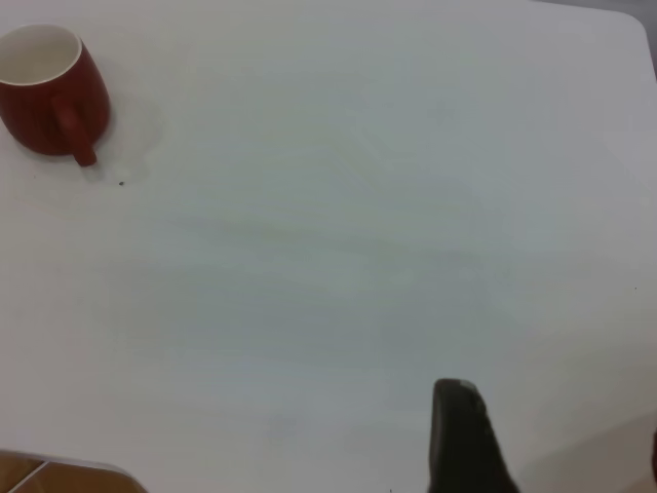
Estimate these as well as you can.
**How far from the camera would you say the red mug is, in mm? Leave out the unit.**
514

